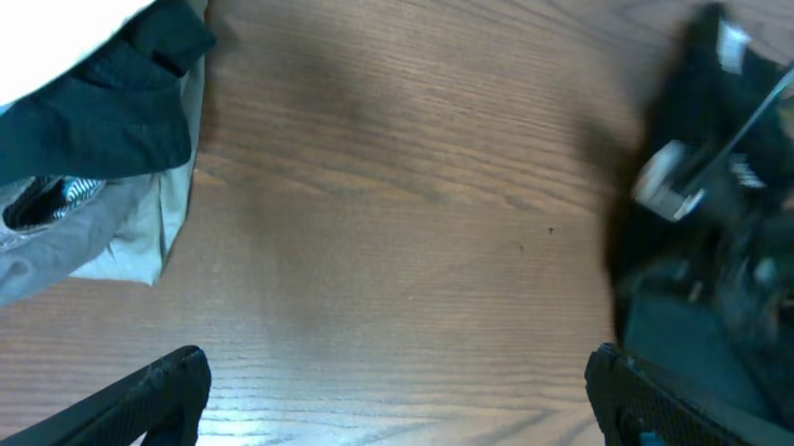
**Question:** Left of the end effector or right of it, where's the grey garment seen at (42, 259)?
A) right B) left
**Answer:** B)

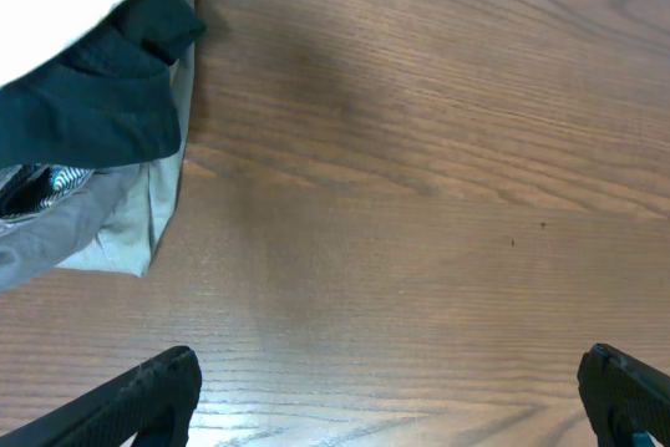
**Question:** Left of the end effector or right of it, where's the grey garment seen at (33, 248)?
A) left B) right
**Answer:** A)

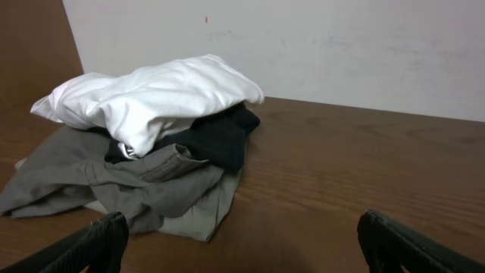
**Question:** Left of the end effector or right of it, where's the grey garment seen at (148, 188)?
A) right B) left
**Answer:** B)

